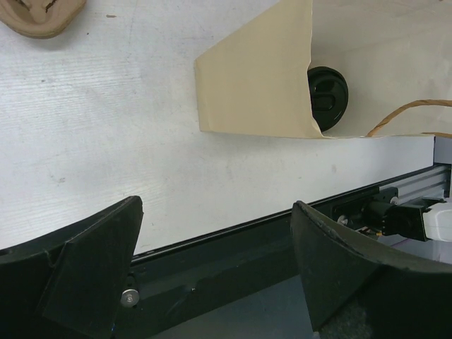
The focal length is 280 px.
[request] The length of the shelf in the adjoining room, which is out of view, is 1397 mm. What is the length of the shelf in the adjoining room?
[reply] The shelf in the adjoining room is 1397 mm long.
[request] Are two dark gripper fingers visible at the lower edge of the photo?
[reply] Yes, they are.
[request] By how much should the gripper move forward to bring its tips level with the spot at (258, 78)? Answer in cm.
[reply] 14.9 cm.
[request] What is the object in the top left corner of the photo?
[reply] It is a smooth, rounded brown object that is only partly in view.
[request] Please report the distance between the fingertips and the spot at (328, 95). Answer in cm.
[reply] 29.5 cm.
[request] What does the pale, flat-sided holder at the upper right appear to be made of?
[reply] Cardboard or stiff paper
